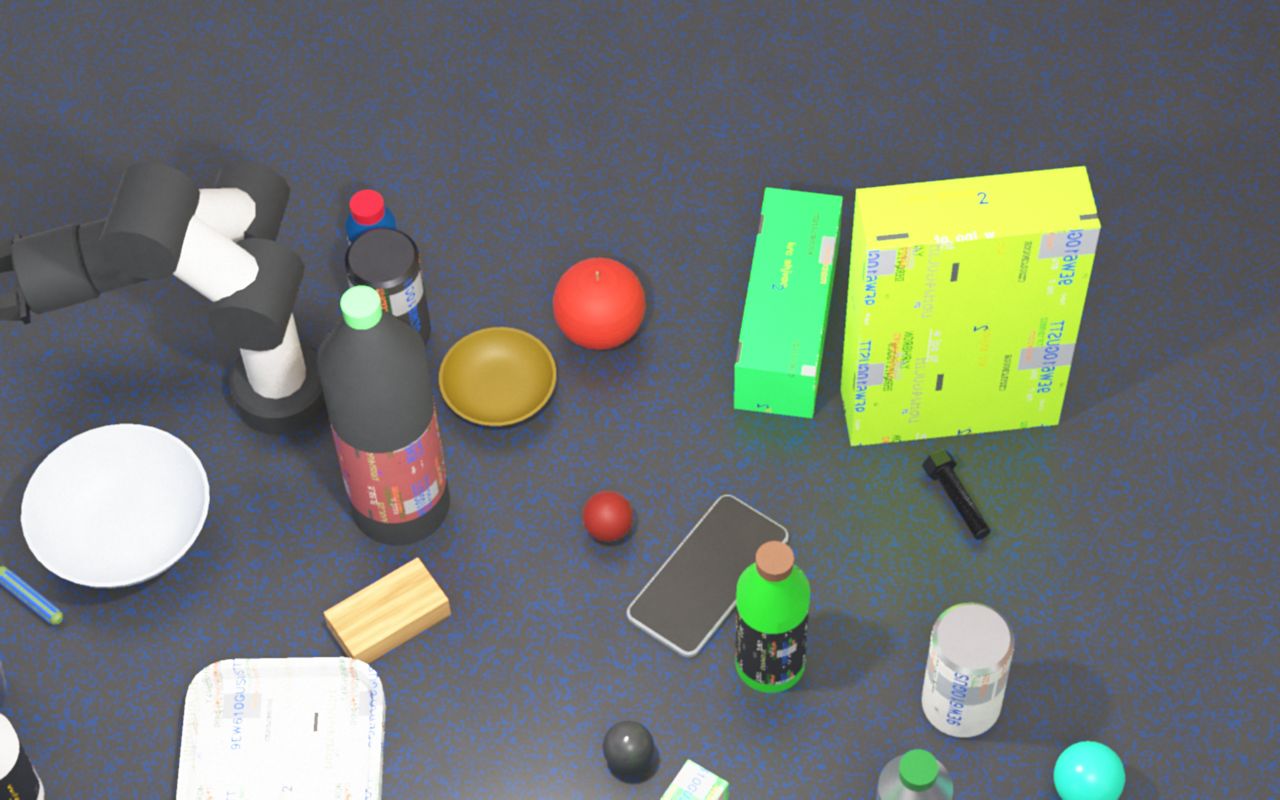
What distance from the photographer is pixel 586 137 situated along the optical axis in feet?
8.185

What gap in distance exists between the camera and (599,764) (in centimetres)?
213.8

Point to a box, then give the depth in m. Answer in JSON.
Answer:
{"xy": [965, 303], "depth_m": 2.126}

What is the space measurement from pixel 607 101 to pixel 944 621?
708 mm

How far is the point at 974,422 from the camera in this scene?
7.504 ft

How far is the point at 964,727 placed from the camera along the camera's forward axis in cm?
212.3

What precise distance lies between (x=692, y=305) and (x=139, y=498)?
53.3cm

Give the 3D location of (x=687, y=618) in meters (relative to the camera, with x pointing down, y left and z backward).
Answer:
(0.187, -0.041, -2.201)

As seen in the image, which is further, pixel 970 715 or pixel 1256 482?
pixel 1256 482

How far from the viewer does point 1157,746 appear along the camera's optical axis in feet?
7.007

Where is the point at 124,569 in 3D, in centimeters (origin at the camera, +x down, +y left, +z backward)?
(14.8, 44.9, -224.3)

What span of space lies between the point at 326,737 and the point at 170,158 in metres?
0.647

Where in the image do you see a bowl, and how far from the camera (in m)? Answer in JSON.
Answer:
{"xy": [115, 506], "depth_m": 2.279}

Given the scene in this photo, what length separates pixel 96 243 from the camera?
2263 mm

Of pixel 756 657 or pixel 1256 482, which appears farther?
pixel 1256 482

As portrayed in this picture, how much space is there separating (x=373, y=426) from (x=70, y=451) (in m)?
0.336

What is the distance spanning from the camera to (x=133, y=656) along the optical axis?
2203 mm

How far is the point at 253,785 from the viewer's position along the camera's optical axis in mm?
2132

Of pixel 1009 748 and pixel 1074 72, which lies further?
pixel 1074 72
